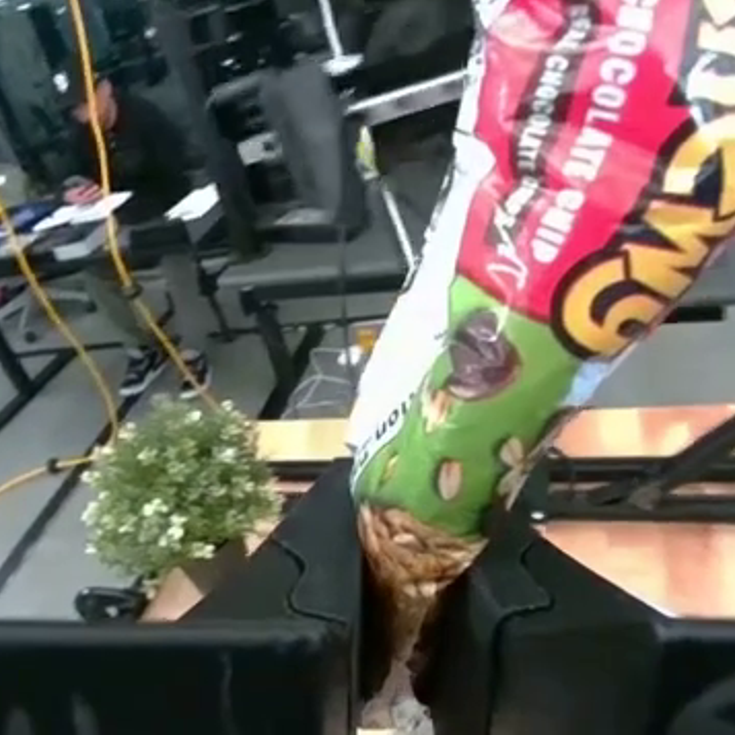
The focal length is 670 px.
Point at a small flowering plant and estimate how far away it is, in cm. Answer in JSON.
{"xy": [186, 497], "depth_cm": 61.8}
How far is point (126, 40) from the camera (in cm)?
272.6
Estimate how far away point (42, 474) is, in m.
2.691
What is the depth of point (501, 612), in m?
0.059
